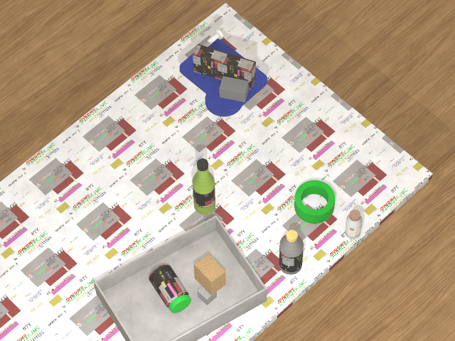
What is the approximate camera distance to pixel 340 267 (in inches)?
197.24

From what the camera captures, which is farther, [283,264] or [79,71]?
[79,71]

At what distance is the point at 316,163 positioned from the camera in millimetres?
4260

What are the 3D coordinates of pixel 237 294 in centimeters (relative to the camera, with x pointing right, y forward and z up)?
(2.8, 405.6, -33.4)

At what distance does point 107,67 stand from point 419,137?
1141 mm

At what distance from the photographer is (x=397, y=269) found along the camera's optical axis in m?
5.003

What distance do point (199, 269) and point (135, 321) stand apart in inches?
8.93

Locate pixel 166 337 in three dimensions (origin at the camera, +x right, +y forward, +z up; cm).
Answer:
(-16.1, 399.5, -44.4)

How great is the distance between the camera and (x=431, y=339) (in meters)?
4.876

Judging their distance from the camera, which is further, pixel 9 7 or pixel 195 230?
pixel 9 7

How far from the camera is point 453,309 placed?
16.169 ft

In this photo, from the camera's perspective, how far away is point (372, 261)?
5020 millimetres

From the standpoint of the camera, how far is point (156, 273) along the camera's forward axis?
4.018 meters

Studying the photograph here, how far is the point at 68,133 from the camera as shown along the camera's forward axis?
14.177 ft

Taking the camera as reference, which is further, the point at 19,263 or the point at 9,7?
the point at 9,7

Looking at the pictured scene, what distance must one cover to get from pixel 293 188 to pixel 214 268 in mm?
390

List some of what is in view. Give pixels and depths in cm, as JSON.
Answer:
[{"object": "bottle", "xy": [291, 253], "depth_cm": 398.0}, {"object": "block", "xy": [234, 89], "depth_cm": 416.2}]

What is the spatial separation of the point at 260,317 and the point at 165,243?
12.78 inches
